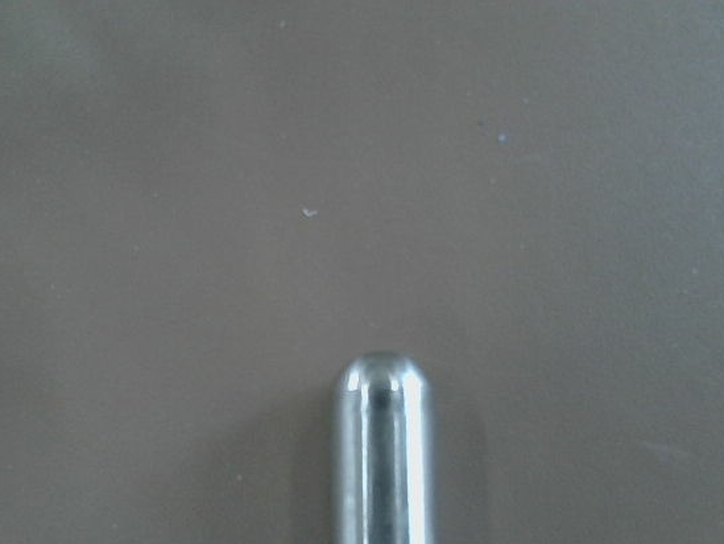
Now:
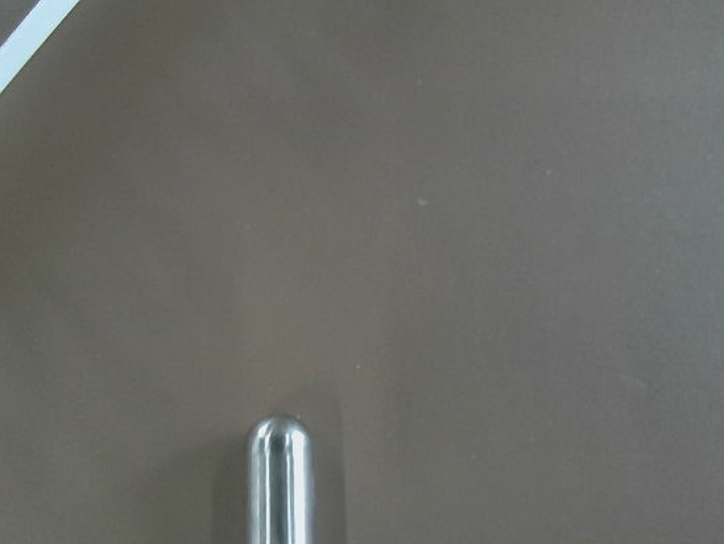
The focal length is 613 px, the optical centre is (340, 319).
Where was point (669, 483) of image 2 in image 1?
out of view
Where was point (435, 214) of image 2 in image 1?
[340, 220]
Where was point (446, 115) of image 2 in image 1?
[341, 54]
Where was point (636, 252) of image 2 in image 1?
[674, 240]
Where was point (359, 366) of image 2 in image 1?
[245, 478]
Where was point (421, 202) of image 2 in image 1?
[315, 204]
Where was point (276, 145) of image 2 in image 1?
[82, 144]
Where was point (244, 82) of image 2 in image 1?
[23, 50]
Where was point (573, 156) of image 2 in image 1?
[555, 92]
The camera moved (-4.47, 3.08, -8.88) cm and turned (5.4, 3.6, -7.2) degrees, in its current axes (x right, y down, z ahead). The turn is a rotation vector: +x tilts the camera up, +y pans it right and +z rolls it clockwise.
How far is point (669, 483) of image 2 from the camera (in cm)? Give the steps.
Match in image 1: out of view, so can't triangulate
Depth ≈ 22.8 cm
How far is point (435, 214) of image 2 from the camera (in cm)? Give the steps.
Match in image 1: (340, 220)
Lens distortion: small
Without the rotation = (340, 220) rotated by (-5.4, -3.6, 7.2) degrees = (310, 277)
Disparity in x = 310 − 435 = -125 px
Pixels from centre = 310 − 340 = -30 px
Depth = (focal length × move right − pixels from centre × move ahead) / disparity = (613 × (-4.47) − (-30) × (-8.88)) / (-125) = (-2740.11 − 266.4) / (-125) = -3006.51 / (-125) = 24.1 cm
